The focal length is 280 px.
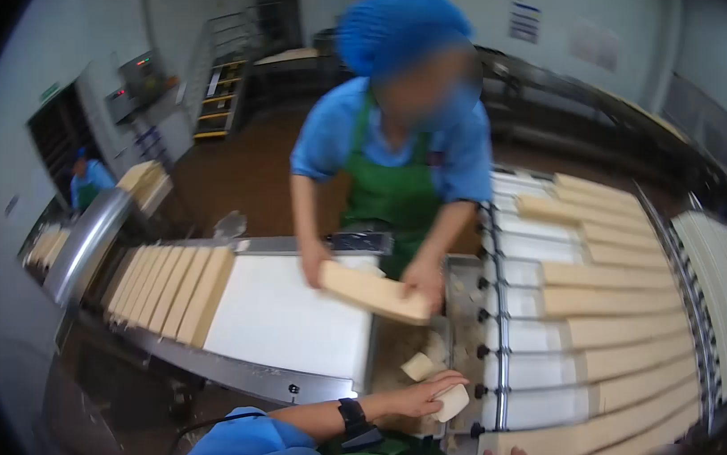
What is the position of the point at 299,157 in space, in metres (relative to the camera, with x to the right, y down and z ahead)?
(-0.183, -0.199, 0.748)

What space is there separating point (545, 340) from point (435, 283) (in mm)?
334

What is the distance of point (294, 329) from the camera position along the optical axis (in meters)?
0.69

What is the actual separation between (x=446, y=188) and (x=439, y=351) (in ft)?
2.95

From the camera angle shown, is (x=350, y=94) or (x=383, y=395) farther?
(x=350, y=94)

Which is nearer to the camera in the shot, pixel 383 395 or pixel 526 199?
pixel 383 395

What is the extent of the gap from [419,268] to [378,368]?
966mm

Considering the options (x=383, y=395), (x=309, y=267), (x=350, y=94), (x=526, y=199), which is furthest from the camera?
(x=526, y=199)

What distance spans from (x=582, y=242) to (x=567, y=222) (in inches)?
4.08

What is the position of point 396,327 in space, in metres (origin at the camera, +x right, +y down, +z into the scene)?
(0.160, 0.493, 1.285)

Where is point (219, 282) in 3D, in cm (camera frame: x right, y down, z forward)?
(-48.5, 18.1, 82.1)

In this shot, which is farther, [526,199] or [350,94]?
[526,199]

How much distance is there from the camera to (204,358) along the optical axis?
65.8 centimetres

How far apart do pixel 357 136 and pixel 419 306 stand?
1.399 feet

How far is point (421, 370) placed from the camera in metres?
0.68

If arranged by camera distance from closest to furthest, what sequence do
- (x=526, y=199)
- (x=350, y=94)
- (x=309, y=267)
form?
(x=350, y=94), (x=309, y=267), (x=526, y=199)

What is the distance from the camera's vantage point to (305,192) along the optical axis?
0.80 meters

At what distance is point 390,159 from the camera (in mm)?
635

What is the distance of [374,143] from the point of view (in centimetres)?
62.5

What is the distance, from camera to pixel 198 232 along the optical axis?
7.840 feet

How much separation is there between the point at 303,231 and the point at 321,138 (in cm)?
26.0

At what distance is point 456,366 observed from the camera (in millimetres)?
1263

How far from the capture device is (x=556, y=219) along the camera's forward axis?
0.80 m
